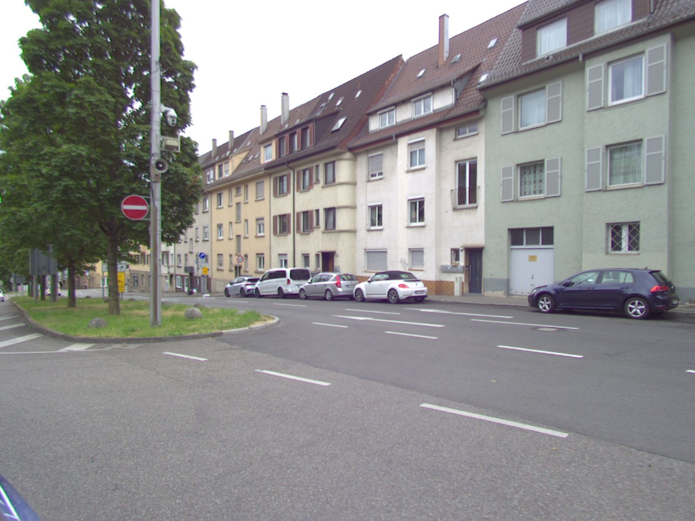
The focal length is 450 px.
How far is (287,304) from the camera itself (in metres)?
23.2

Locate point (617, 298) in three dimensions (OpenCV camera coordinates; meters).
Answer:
(7.84, 1.08, 12.95)

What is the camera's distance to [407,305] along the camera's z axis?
20.1m

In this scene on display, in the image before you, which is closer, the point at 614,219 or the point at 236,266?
the point at 614,219

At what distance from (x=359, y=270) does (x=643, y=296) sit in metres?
18.1

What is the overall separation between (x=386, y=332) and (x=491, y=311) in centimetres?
671

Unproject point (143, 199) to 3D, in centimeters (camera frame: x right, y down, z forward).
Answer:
(-507, -146, 1140)

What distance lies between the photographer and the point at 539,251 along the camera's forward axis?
768 inches

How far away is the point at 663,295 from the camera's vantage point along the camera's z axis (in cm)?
1231

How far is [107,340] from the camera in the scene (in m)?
10.6

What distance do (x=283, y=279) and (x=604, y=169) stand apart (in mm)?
18291

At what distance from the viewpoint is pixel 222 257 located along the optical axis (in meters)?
44.9

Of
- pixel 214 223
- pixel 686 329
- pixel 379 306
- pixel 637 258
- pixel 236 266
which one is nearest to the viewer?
pixel 686 329

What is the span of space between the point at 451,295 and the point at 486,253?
117 inches

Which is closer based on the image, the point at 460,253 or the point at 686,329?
the point at 686,329

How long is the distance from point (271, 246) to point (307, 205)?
6177mm

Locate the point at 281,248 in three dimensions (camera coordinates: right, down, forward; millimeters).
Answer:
(-5119, -883, 35425)

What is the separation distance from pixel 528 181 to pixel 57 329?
18571 mm

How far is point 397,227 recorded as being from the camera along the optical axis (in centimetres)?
2585

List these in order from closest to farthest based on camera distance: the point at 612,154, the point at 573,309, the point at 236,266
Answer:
the point at 573,309, the point at 612,154, the point at 236,266

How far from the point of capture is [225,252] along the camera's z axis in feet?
145

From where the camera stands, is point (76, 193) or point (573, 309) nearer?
point (76, 193)

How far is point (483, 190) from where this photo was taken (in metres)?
21.5
